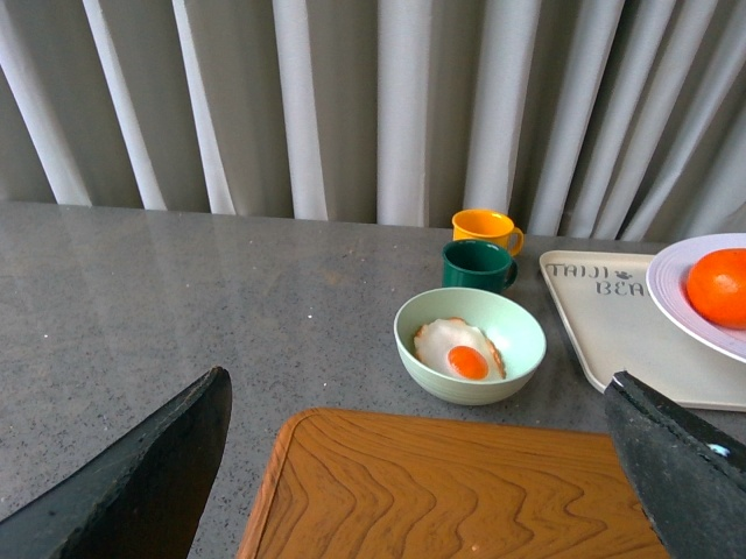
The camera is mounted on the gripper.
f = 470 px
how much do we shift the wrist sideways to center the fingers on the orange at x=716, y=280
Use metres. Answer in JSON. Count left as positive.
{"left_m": -0.299}
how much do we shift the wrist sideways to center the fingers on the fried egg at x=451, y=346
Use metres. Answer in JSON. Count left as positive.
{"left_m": -0.063}
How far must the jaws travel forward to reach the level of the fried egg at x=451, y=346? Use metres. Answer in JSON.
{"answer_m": 0.260}
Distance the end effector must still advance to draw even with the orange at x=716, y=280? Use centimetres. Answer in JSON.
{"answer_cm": 28.2}
